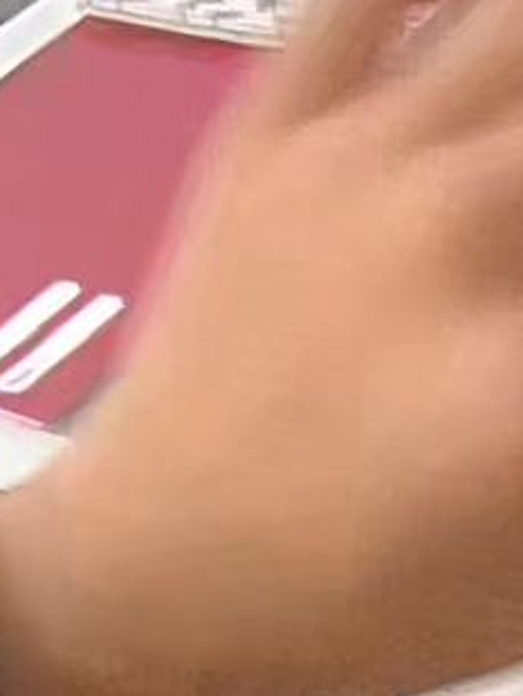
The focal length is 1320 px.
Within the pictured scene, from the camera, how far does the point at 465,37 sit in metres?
0.157

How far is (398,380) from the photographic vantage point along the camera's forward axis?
14.3 cm

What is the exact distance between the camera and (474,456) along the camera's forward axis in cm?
13.9

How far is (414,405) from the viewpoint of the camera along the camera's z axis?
0.142m

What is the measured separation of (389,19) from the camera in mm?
160

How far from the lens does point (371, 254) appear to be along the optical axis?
0.145 meters

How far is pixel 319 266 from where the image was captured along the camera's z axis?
0.490 feet

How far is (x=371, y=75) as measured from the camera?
0.523ft

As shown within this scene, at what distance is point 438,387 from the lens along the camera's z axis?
0.459ft

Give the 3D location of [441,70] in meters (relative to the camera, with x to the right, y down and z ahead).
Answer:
(0.020, -0.031, 0.157)
